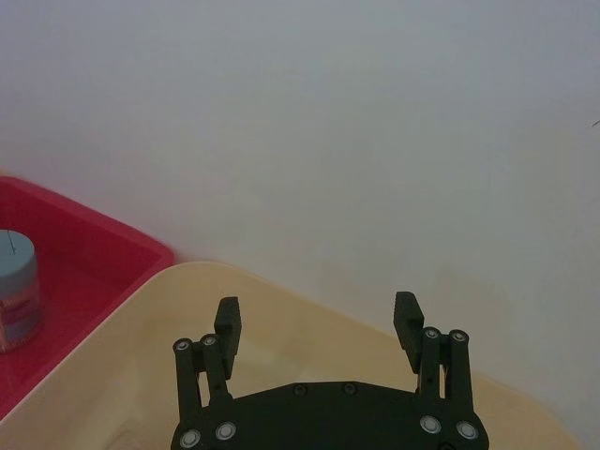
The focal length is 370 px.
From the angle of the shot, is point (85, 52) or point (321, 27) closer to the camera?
point (321, 27)

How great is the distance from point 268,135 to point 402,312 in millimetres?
130

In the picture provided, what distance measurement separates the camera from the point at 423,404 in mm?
107

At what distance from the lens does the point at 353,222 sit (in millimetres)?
236

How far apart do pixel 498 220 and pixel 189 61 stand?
19.9 centimetres

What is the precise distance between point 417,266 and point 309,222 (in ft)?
0.247

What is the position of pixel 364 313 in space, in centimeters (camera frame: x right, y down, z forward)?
(4.9, 6.5, 27.2)

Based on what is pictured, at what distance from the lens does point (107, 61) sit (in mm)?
243

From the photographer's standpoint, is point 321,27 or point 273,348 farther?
point 273,348

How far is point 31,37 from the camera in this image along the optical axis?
0.827 feet

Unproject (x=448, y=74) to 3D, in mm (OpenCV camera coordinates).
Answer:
(71, -71, 173)

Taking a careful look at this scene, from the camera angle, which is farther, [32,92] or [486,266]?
[32,92]

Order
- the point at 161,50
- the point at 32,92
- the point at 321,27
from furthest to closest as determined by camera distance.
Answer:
the point at 32,92 → the point at 161,50 → the point at 321,27

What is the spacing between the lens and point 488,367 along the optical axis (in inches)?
9.92

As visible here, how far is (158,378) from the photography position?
27.5 cm

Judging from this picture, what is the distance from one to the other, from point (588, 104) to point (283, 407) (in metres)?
0.175

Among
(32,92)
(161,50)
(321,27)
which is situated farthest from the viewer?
(32,92)

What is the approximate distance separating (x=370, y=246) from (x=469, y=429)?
0.147 meters

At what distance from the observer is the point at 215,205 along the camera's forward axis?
0.275 m

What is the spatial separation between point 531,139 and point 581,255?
0.225ft

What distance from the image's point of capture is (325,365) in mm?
294

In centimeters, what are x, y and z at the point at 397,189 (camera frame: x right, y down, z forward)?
(5.7, -2.0, 21.2)

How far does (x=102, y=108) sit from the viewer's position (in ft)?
0.872
